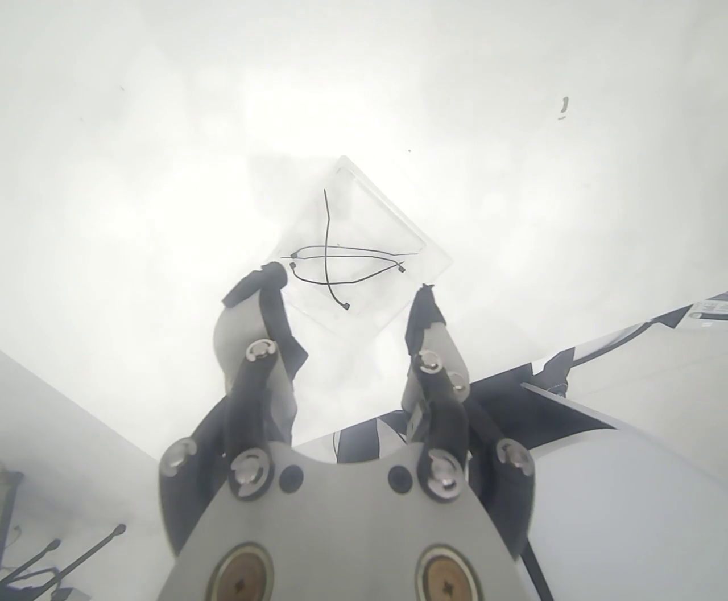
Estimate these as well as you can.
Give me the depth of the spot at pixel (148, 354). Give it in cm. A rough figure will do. 23 centimetres
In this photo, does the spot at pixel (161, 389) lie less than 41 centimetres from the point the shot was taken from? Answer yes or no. yes
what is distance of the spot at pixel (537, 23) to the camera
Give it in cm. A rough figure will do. 14 centimetres
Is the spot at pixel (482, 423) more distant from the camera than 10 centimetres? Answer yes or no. no
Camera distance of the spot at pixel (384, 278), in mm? 207 millimetres
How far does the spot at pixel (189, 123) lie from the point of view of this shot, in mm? 157 millimetres
